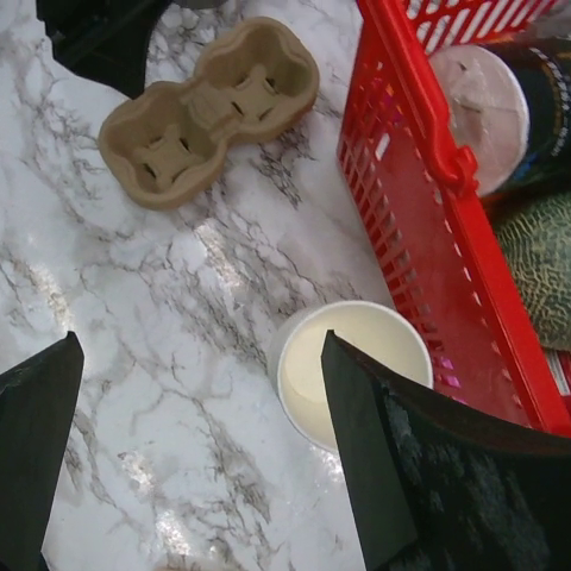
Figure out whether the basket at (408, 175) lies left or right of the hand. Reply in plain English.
To center on the basket at (408, 175), the arm must translate right.
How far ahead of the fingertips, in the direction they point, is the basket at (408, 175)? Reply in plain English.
Depth-wise, along the approach, the basket at (408, 175) lies in front of the fingers by 17.7 centimeters.
